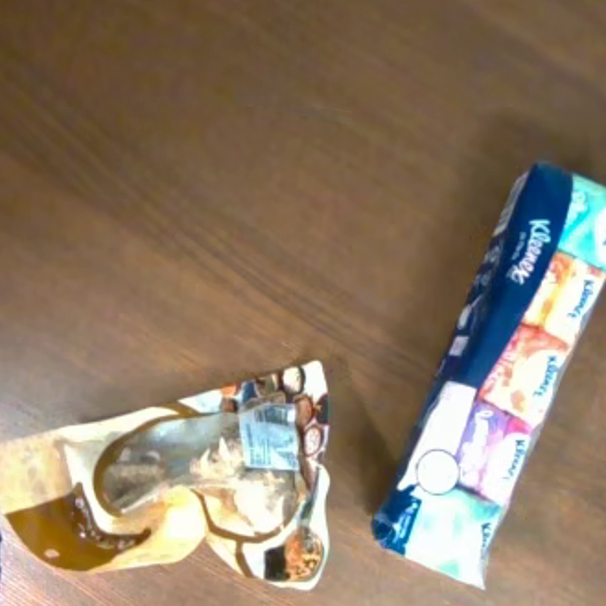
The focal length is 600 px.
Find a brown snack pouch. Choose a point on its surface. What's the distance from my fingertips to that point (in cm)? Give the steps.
Where the fingertips would meet: at (348, 534), depth ~ 9.5 cm
Brown snack pouch: at (157, 479), depth ~ 37.6 cm
Ahead = object depth - fingertip depth = 37.6 - 9.5 = 28.1 cm
Right of the fingertips ~ -12.3 cm
Down from the fingertips ~ 6.5 cm
Straight-line distance = sqrt(ahead**2 + right**2 + down**2) = sqrt(28.1**2 + (-12.3)**2 + 6.5**2) = 31.4 cm
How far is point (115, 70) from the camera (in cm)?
43.1
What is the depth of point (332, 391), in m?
0.420
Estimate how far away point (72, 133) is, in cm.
42.7
